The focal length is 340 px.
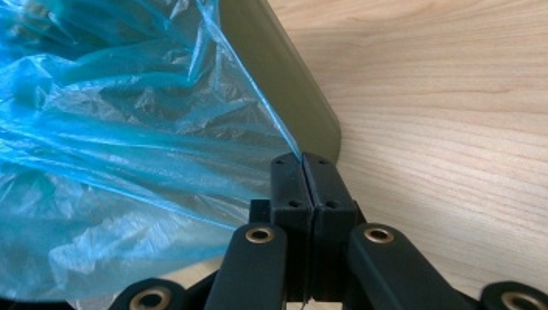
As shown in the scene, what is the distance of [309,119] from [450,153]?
9.2 centimetres

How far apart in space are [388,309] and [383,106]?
0.233 meters

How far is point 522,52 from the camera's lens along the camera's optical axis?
22.3 cm

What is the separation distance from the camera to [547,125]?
7.37 inches

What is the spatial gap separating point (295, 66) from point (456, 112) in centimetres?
11.1

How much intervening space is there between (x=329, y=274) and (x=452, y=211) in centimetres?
13.8

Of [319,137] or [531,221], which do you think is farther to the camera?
[319,137]

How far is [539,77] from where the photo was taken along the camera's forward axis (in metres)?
0.206

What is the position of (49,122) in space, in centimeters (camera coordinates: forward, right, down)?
(19.1, -12.9, -1.9)

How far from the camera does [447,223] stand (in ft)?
0.617

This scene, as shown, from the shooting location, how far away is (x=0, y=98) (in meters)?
0.191

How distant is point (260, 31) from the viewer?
0.198 m

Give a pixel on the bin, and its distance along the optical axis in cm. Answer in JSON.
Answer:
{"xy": [279, 66], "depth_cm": 21.2}

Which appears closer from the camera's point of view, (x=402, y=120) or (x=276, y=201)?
(x=276, y=201)

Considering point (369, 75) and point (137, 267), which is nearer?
point (137, 267)

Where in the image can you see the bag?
(291, 147)

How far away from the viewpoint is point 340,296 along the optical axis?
8.4 cm

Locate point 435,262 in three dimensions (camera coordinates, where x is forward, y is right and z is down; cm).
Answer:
(18.0, 8.6, 5.7)

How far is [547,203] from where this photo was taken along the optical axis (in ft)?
0.544
